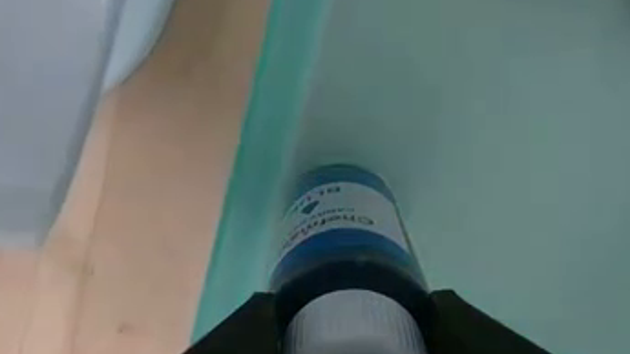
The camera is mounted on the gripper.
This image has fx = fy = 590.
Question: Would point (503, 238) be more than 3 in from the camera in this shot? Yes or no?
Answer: Yes.

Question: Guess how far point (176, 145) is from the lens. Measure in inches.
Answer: Approx. 7.7 in.

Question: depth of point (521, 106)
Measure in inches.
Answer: Approx. 7.3 in.

